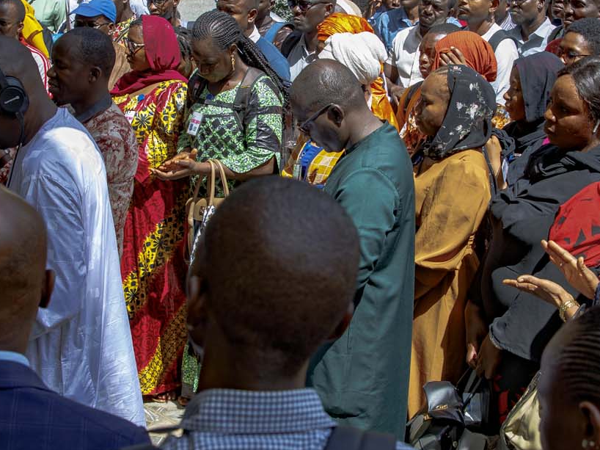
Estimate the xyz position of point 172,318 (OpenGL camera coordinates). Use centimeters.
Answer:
(-70, -51, -546)

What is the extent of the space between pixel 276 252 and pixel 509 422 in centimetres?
124

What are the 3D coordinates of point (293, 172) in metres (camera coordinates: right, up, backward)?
(-0.04, 0.30, -5.53)

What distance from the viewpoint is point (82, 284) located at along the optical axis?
10.8 feet

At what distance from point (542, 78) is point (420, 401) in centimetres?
201

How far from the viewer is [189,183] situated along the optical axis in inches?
205

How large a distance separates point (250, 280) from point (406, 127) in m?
3.82

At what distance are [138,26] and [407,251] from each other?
301cm

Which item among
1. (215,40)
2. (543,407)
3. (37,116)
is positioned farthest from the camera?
(215,40)

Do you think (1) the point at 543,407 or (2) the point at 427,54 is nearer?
(1) the point at 543,407

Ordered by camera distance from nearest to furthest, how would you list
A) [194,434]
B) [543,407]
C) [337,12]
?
[194,434] < [543,407] < [337,12]

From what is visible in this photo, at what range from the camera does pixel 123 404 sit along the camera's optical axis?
3498 millimetres

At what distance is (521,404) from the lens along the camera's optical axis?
2669mm

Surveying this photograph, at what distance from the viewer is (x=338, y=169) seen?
3648 millimetres

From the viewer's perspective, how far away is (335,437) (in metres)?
1.57

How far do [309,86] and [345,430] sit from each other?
2.31m

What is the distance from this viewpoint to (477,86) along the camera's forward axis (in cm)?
418

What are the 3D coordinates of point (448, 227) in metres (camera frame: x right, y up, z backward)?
(0.62, -0.01, -4.10)

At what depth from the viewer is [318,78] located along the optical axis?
373cm

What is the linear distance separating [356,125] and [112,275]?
1.07 metres

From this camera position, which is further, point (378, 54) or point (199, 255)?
point (378, 54)

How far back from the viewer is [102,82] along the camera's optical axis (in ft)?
13.5

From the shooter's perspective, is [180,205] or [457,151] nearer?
[457,151]
